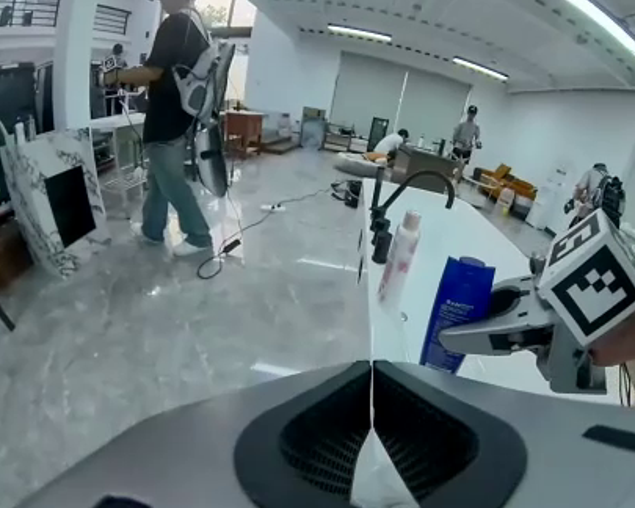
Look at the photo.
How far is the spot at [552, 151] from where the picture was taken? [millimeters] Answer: 2642mm
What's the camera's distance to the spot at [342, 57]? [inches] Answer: 150.6in
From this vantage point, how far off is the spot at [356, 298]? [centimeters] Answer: 134.0cm
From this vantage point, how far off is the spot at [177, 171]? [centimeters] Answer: 123.1cm
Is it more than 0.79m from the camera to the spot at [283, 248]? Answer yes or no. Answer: yes
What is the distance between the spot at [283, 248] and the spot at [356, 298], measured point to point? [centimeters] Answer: 65.9cm
